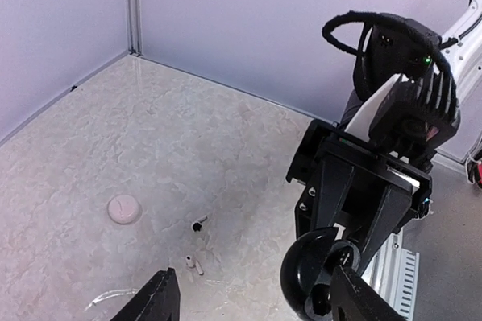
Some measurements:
Should the end effector go left or right so it's aligned with the pale round puck?
1: right 2: left
=> 2: left
Tell me if the tool tip is pointed at the charging case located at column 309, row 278 with no more than 2 centimetres of miss.
1: Yes 2: No
=> 2: No
How much does the wrist need to advance for the fingertips to be even with the pale round puck?
1: 7 centimetres 2: 46 centimetres 3: 14 centimetres 4: 25 centimetres
=> 4: 25 centimetres
